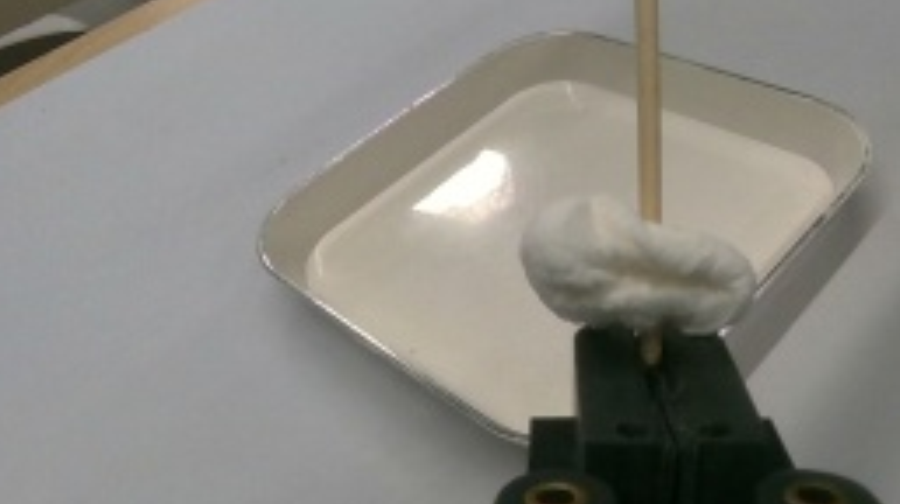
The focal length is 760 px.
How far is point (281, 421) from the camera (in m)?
0.212
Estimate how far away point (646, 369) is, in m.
0.097
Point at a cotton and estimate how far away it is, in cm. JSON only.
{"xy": [618, 271], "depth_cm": 9.8}
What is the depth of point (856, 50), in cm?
28.8
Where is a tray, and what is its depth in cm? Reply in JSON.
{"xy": [390, 236], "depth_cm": 25.5}
